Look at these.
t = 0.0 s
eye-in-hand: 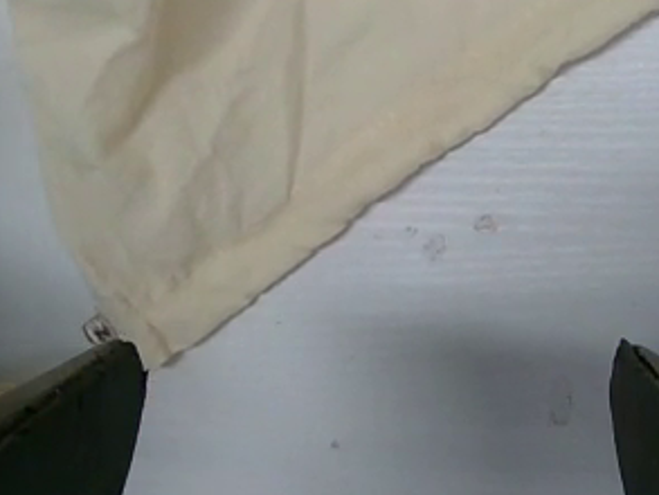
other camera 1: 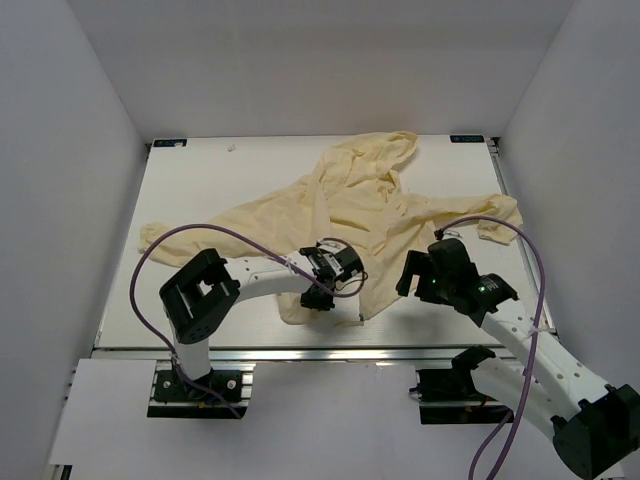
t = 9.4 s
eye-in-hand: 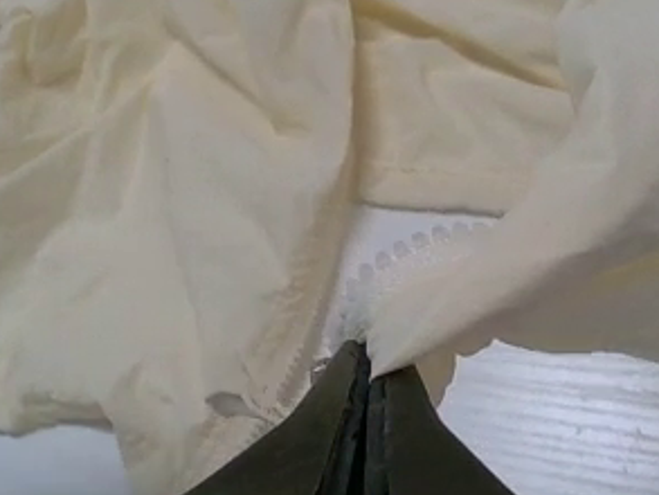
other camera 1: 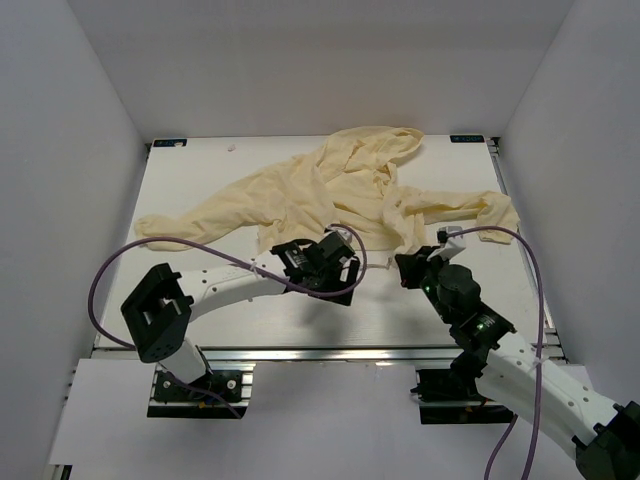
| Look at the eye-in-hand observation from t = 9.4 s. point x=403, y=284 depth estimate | 5.5 inches |
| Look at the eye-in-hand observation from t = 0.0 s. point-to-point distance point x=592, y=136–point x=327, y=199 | 2.8 inches |
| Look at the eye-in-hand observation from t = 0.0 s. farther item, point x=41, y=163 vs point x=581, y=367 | Point x=41, y=163 |
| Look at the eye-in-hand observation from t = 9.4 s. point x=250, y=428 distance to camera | 13.0 inches |
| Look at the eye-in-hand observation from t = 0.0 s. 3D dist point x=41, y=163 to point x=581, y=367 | 6.3 inches |
